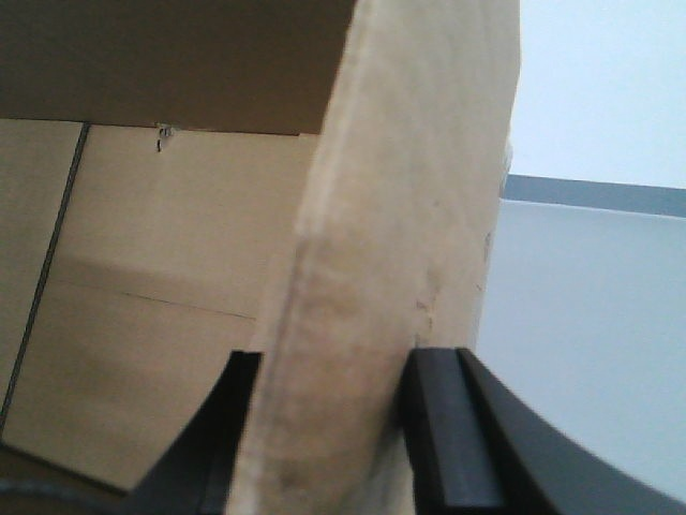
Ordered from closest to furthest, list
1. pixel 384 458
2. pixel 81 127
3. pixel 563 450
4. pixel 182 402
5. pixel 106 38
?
pixel 563 450
pixel 384 458
pixel 106 38
pixel 182 402
pixel 81 127

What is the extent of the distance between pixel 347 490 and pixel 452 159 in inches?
3.13

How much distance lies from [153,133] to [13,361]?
0.212 metres

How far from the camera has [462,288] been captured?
0.555 feet

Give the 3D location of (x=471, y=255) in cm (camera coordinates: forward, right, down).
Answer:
(17.8, 4.3, 0.6)

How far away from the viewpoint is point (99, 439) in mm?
375

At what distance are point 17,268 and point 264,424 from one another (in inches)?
17.88

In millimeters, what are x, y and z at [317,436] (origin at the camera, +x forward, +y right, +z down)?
(74, -4, 28)

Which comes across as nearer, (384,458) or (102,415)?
(384,458)

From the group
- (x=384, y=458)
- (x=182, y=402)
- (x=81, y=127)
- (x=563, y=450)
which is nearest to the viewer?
(x=563, y=450)

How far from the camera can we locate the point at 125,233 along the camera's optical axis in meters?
0.409

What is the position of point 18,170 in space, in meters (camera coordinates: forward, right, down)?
(0.460, -0.280, -0.059)

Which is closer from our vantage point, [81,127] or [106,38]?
[106,38]

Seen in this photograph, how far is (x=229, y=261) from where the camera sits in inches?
14.66

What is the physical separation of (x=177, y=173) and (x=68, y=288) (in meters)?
0.127

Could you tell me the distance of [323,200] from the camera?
73 mm

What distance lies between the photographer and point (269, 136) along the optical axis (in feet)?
1.244

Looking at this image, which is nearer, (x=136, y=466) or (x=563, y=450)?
(x=563, y=450)

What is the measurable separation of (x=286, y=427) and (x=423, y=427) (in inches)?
0.97

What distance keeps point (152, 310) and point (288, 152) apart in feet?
0.494

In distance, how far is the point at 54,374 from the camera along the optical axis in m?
0.404

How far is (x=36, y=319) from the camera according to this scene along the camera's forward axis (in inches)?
16.65

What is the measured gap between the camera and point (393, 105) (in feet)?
0.292
